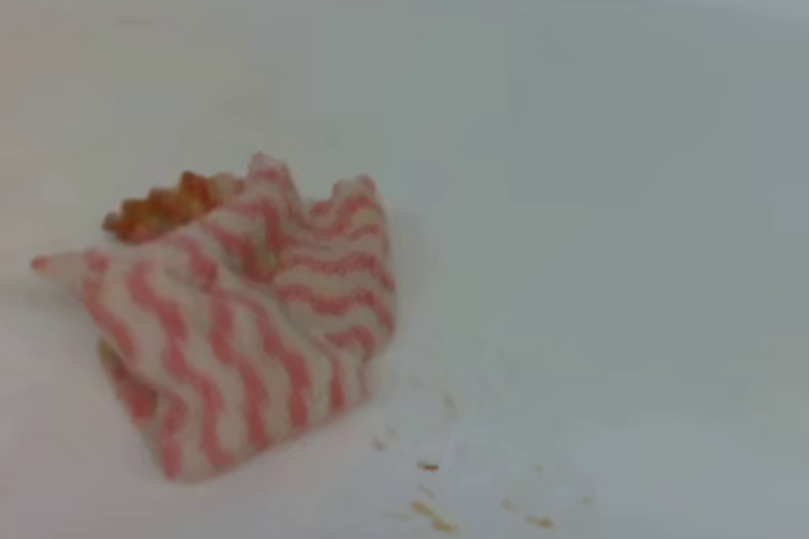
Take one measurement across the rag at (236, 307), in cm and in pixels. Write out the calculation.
True span ~ 9.5 cm
Edge pixels: (107, 368), (386, 237)
Span in pixels = sqrt((386 - 107)**2 + (368 - 237)**2) = 308 px
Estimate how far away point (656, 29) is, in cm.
55.7
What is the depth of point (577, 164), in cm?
46.7
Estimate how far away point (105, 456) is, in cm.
32.4
